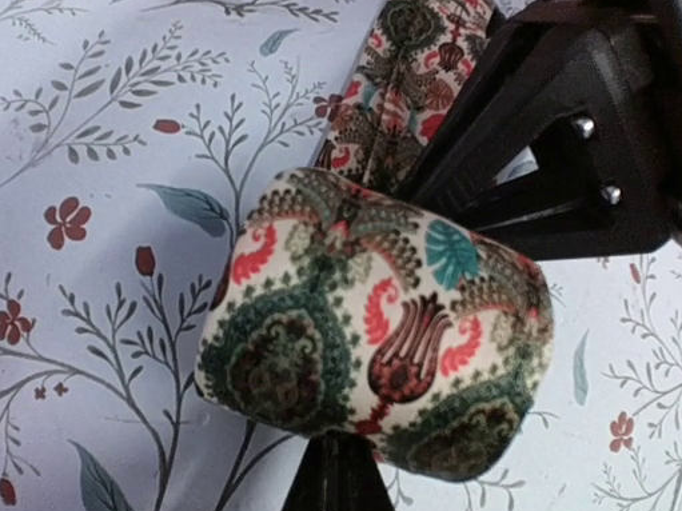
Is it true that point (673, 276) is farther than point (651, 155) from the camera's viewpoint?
Yes

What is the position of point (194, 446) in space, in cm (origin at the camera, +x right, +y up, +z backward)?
(-4.1, -5.4, -11.7)

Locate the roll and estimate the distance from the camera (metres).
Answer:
(375, 338), 0.077 metres

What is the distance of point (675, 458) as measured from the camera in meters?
0.168

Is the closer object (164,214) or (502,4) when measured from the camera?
(164,214)

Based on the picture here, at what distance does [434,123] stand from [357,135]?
0.035 m

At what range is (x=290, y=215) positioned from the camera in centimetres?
8.0

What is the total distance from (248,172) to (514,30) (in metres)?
0.098

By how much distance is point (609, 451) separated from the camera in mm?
158

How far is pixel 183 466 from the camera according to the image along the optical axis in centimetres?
11.4

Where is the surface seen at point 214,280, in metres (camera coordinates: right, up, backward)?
(-0.038, -0.008, -0.135)

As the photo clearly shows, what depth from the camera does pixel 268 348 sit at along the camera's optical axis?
0.079 m

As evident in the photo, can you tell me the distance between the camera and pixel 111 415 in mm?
112

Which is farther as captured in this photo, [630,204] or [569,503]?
[569,503]

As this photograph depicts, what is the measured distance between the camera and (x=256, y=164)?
0.498 ft

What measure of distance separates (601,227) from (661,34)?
55mm

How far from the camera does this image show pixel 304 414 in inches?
3.22

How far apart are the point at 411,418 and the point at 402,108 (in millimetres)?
130
